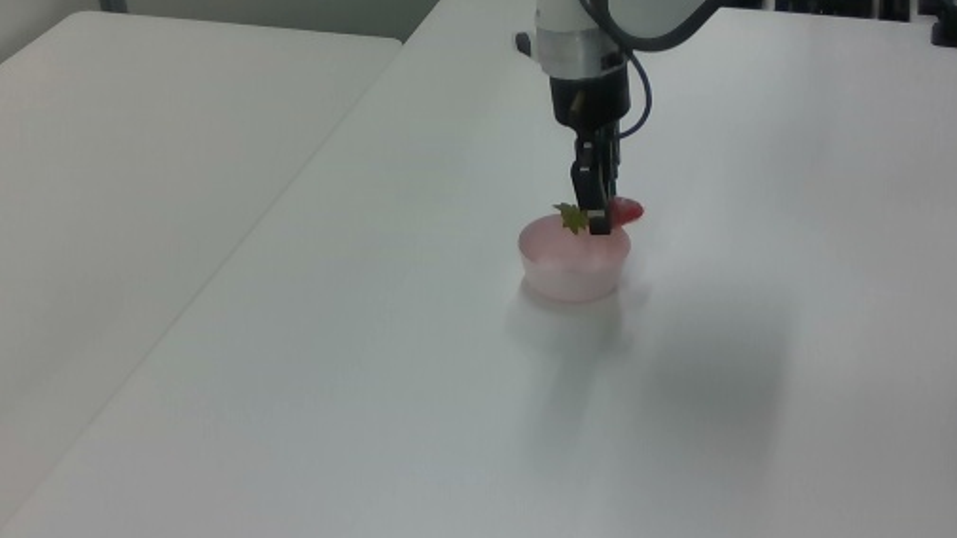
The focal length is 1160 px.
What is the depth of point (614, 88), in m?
1.090
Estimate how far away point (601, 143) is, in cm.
112.4
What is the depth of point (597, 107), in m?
1.094
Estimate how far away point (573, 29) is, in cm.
105.3
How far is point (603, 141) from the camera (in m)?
1.132
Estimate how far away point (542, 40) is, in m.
1.080
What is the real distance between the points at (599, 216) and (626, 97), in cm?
12.6
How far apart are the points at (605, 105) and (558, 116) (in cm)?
5.1
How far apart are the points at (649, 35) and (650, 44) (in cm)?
1.5
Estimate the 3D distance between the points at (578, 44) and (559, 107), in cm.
7.6
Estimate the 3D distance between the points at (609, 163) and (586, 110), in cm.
6.7
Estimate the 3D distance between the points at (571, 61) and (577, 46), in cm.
1.6
